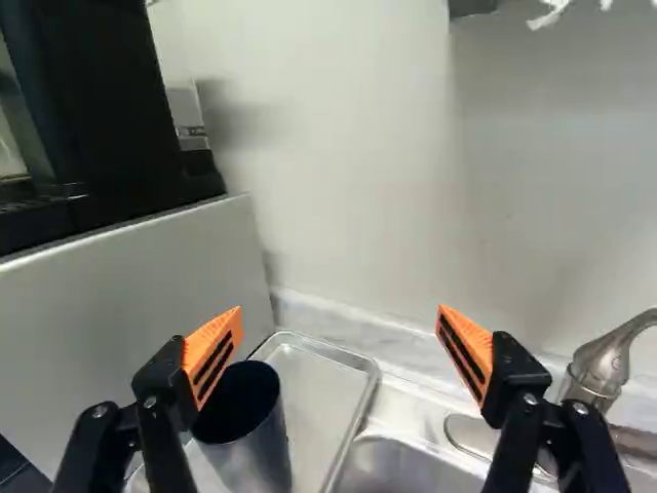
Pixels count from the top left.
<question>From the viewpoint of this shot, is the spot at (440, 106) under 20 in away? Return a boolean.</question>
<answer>true</answer>
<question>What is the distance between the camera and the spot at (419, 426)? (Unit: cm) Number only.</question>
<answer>37.4</answer>
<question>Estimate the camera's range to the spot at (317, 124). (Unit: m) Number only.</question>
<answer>0.384</answer>
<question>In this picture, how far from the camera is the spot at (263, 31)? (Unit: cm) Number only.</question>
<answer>36.2</answer>
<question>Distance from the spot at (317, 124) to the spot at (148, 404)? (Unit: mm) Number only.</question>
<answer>393</answer>
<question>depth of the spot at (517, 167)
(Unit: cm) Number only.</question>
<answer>29.7</answer>
